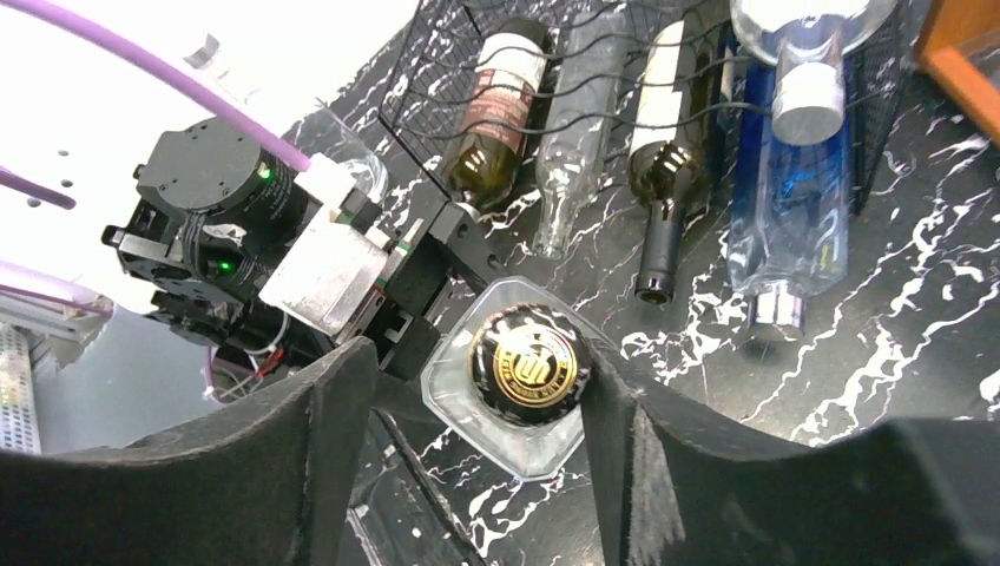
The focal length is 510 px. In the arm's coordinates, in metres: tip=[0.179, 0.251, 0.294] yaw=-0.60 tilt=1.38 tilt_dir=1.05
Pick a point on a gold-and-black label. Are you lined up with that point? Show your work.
Gold-and-black label: pixel (535, 368)
Where the gripper would land, going straight down: (636, 475)
Error right in the image ≈ 0.023 m (measured in the arm's xy plane; from this camera angle, the point appears left of the landing spot)
Error up in the image ≈ -0.014 m (measured in the arm's xy plane; from this camera angle, the point appears above the landing spot)
Image right, in the arm's axes = (cos(yaw), sin(yaw)) = (cos(-0.60), sin(-0.60)) = (0.825, -0.565)
Image up, in the arm's axes = (-sin(yaw), cos(yaw)) = (0.565, 0.825)
Move = error right × image right + error up × image up = 0.023 × (0.825, -0.565) + (-0.014) × (0.565, 0.825) = (0.011, -0.025) m
Goal = tip + move = (0.179, 0.251) + (0.011, -0.025) = (0.190, 0.226) m
Length of the move = √(0.011² + (-0.025)²) = 0.027 m
Lined up (within 0.02 m)? 0.027 ≥ 0.02, so no
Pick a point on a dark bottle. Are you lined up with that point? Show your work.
Dark bottle: pixel (480, 159)
Where the gripper would land, going straight down: (636, 475)
Error right in the image ≈ -0.092 m
Error up in the image ≈ 0.276 m
Image right, in the arm's axes = (cos(yaw), sin(yaw)) = (cos(-0.60), sin(-0.60)) = (0.825, -0.565)
Image up, in the arm's axes = (-sin(yaw), cos(yaw)) = (0.565, 0.825)
Move = error right × image right + error up × image up = -0.092 × (0.825, -0.565) + 0.276 × (0.565, 0.825) = (0.080, 0.280) m
Goal = tip + move = (0.179, 0.251) + (0.080, 0.280) = (0.259, 0.531) m
Length of the move = √(0.080² + 0.280²) = 0.291 m
Lined up (within 0.02 m)? 0.291 ≥ 0.02, so no
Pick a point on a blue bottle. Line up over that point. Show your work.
Blue bottle: pixel (785, 258)
Where the gripper would land, going straight down: (636, 475)
Error right in the image ≈ 0.124 m
Error up in the image ≈ 0.113 m
Image right, in the arm's axes = (cos(yaw), sin(yaw)) = (cos(-0.60), sin(-0.60)) = (0.825, -0.565)
Image up, in the arm's axes = (-sin(yaw), cos(yaw)) = (0.565, 0.825)
Move = error right × image right + error up × image up = 0.124 × (0.825, -0.565) + 0.113 × (0.565, 0.825) = (0.166, 0.023) m
Goal = tip + move = (0.179, 0.251) + (0.166, 0.023) = (0.345, 0.274) m
Length of the move = √(0.166² + 0.023²) = 0.168 m
Already lined up (within 0.02 m)? 0.168 ≥ 0.02, so no
